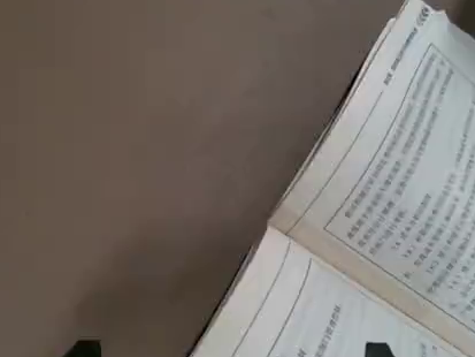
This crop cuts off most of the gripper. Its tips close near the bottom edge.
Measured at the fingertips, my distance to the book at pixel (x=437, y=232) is 11.1 centimeters.
